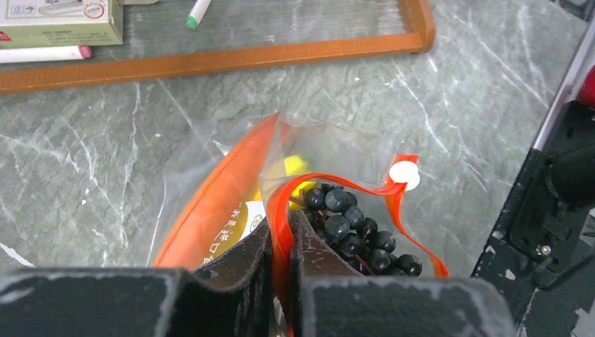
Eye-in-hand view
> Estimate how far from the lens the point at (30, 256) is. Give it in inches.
I'd say 11.6 in.
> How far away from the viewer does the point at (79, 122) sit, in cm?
Its depth is about 33.0 cm.
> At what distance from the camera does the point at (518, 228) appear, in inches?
The camera is 13.2 in from the point at (518, 228).
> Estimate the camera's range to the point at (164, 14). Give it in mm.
Looks like 362 mm.
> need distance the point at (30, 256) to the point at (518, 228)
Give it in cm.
Around 47.7 cm, point to point.
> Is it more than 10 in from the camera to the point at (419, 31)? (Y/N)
Y
